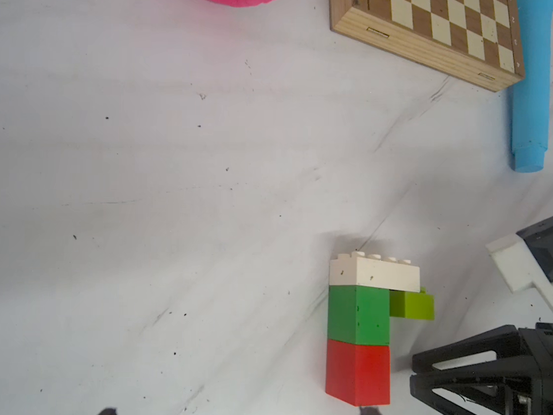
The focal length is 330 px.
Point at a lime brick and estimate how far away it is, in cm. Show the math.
Position in the image: (414, 306)
Edges: (389, 303), (433, 303)
Span in the image = 433 - 389 = 44 px
Physical span ≈ 3.5 cm
Distance from the camera = focal length × physical span / span in the image = 330 × 3.5 / 44 = 26.2 cm
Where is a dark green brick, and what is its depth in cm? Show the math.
Position in the image: (358, 306)
Edges: (328, 314), (389, 315)
Span in the image = √((389 - 328)² + (315 - 314)²) = 61 px
Physical span ≈ 4.2 cm
Distance from the camera = focal length × physical span / span in the image = 330 × 4.2 / 61 = 22.7 cm
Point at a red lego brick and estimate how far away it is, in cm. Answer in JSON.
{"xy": [358, 364], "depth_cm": 22.5}
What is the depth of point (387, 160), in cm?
30.1
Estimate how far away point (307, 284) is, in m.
0.253
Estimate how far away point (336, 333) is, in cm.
24.6
